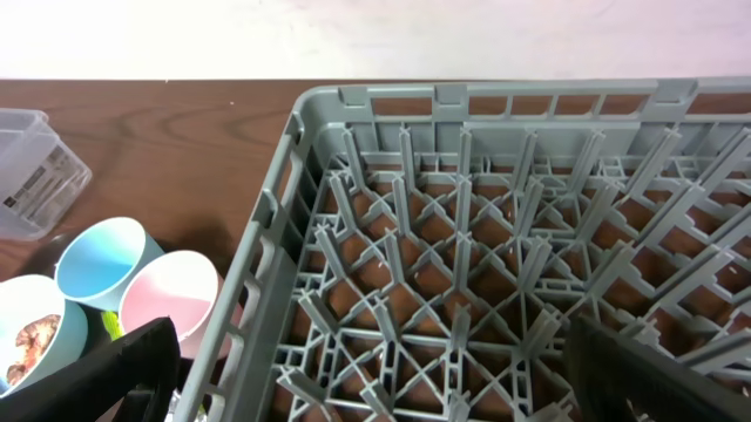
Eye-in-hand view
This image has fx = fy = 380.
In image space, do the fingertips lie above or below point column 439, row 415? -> above
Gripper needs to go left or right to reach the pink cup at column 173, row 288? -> left
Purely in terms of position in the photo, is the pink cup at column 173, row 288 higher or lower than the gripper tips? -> higher
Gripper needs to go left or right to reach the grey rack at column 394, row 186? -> right
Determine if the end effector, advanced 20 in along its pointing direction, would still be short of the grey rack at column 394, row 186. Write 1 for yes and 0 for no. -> 0
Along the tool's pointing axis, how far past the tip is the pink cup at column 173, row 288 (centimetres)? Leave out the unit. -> 16.6
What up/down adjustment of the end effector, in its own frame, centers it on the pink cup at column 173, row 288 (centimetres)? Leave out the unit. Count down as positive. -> 10.6
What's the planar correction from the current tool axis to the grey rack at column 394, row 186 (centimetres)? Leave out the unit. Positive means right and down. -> (1.7, 4.2)
